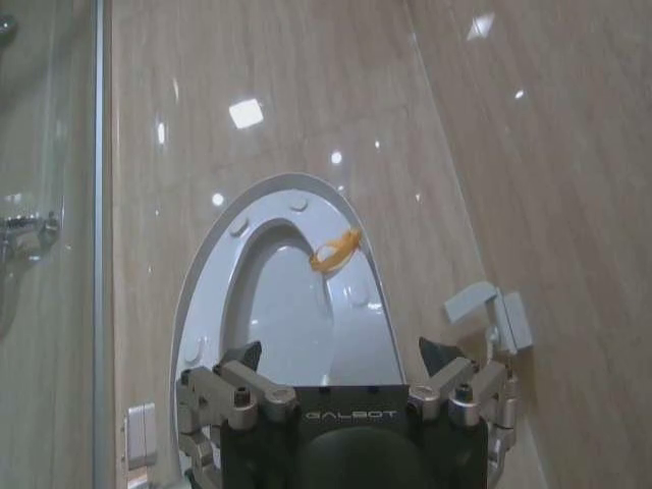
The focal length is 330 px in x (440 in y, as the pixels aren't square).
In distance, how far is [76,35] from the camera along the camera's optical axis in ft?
4.078

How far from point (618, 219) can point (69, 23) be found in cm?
173.7

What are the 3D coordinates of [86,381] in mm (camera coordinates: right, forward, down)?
(-668, 889, 269)

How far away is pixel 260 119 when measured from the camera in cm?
106.4

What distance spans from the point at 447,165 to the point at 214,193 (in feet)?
2.286

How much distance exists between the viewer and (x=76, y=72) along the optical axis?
3.905 ft

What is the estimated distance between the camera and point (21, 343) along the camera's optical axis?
0.962 m

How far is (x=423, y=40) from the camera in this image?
95.5 centimetres

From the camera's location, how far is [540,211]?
504mm

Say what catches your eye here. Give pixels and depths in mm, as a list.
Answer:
- lid (290,296): 637 mm

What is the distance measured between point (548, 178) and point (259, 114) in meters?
0.852

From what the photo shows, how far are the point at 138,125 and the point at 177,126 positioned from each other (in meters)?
0.156

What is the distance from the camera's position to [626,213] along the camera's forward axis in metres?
0.338

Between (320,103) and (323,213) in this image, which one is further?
(320,103)

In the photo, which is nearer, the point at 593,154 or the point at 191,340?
the point at 593,154

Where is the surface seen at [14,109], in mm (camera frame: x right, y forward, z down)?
(-1161, 1196, -389)

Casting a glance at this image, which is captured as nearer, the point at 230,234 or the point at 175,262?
the point at 230,234

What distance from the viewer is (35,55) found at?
4.121ft
